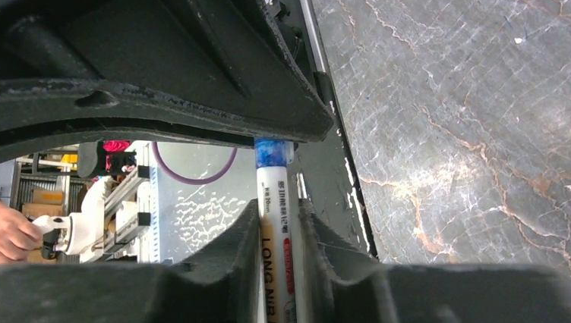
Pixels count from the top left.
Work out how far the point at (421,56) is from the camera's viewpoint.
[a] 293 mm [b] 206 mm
[a]
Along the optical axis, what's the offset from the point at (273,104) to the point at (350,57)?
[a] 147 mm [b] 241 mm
[b]
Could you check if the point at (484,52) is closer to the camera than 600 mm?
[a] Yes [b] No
[a]
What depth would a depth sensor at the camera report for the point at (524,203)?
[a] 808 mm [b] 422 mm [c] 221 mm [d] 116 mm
[c]
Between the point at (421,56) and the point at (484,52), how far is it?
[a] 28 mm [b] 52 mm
[b]
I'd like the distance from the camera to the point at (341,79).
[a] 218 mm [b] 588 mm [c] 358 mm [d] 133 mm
[c]
